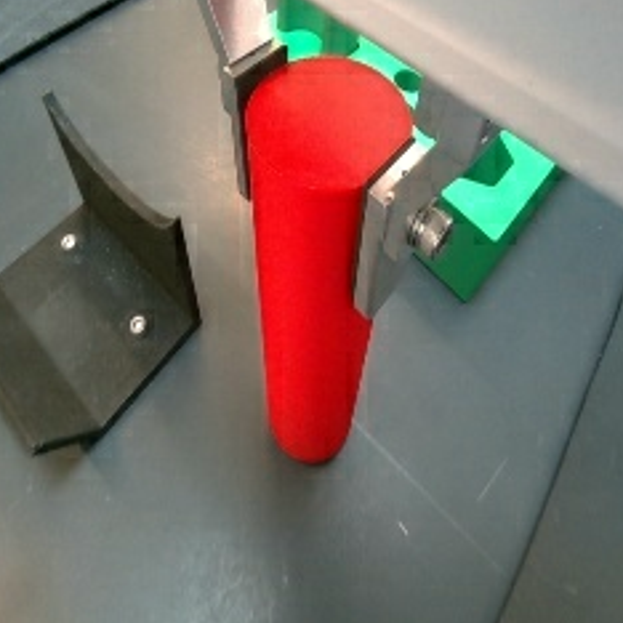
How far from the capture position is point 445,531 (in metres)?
0.227

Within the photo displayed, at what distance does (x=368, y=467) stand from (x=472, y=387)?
0.080 metres

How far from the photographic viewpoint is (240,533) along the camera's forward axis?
0.219 meters

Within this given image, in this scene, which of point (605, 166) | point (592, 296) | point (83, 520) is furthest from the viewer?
point (592, 296)

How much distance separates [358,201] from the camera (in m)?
0.118

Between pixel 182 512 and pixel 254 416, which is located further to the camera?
pixel 254 416

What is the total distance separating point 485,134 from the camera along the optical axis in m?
0.096

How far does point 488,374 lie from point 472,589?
0.325 ft

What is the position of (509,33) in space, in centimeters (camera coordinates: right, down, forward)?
(3.0, -3.2, 6.4)

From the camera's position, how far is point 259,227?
13.8cm

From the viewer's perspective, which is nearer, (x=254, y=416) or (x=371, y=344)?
(x=254, y=416)

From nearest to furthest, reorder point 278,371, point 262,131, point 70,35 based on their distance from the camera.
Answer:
1. point 262,131
2. point 278,371
3. point 70,35

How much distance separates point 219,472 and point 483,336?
0.599 feet

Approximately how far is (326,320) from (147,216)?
128mm

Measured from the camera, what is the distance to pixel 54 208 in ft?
0.990

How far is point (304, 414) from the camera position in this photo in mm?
196

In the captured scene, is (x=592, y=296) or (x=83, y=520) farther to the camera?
(x=592, y=296)

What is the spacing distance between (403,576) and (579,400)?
0.145 m

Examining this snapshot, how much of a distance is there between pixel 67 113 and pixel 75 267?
0.139 m

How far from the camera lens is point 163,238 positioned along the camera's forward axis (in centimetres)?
22.0

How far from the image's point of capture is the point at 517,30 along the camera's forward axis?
0.206 ft

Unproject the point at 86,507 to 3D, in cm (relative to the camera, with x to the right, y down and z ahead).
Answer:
(-12.1, 7.9, 21.7)

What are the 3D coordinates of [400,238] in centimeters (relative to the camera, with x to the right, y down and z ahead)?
(2.5, -1.5, 11.7)
